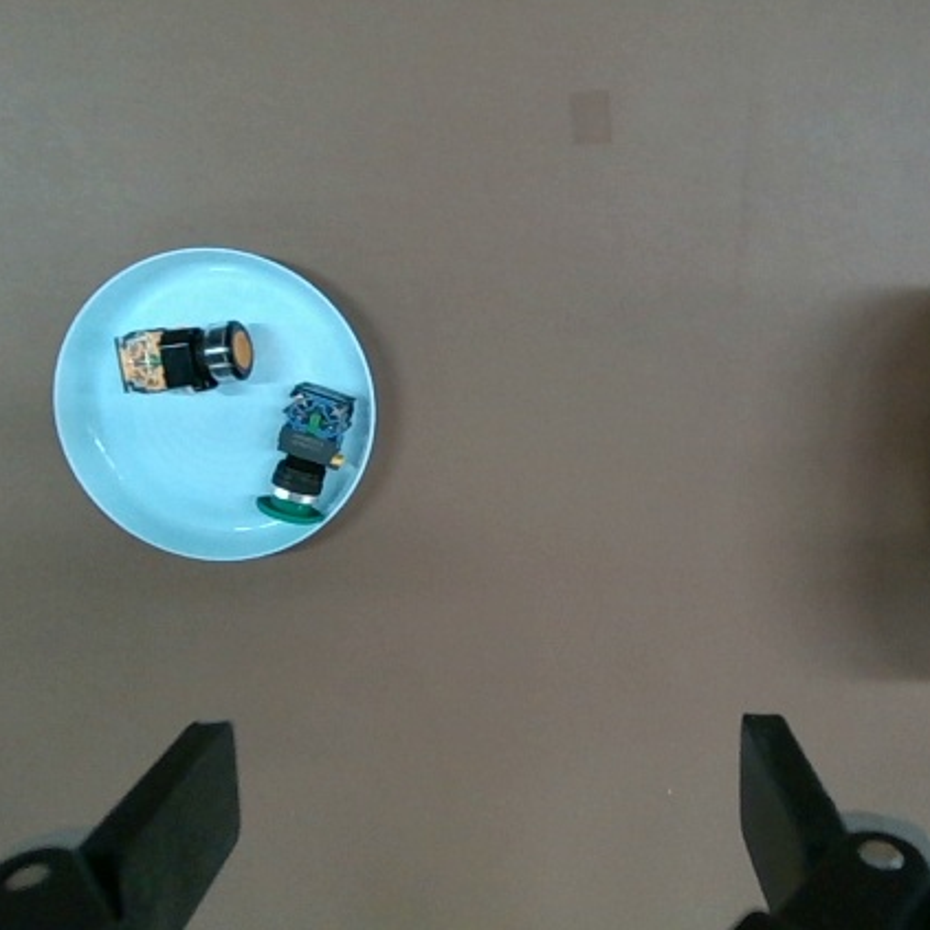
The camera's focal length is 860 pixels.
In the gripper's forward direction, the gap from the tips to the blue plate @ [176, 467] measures 0.353 m.
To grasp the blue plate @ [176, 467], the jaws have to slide left.
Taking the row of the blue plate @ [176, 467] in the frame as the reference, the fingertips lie below it.
